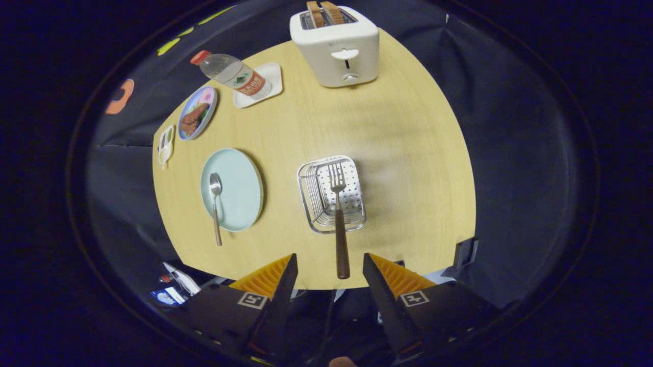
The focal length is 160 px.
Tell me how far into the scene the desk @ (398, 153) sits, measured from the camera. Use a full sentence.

The distance between the lens and the desk @ (398, 153) is 0.267 m.

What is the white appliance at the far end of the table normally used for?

It is normally used for toasting slices of bread.

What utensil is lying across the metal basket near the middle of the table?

It is a fork with a dark handle.

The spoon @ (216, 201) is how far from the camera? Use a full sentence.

The range from the camera to the spoon @ (216, 201) is 0.343 m.

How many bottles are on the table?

One bottle.

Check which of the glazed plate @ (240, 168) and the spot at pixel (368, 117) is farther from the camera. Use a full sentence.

Looking at the glazed plate @ (240, 168) and the spot at pixel (368, 117), the one further back is the glazed plate @ (240, 168).

